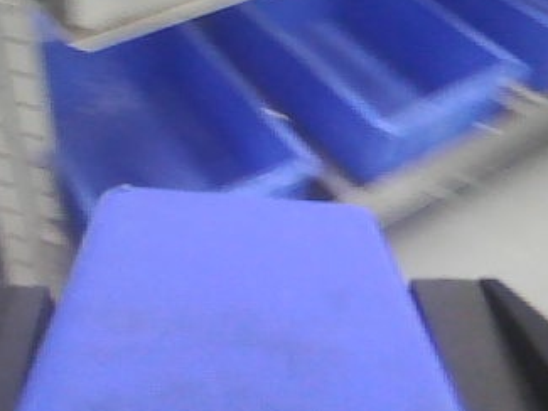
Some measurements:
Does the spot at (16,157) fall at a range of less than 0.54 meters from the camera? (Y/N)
N

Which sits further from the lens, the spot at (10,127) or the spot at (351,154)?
spot at (351,154)

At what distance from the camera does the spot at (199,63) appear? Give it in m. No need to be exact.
1.5

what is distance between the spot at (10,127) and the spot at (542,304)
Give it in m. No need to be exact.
1.0

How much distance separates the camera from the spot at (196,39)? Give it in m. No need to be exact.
1.5

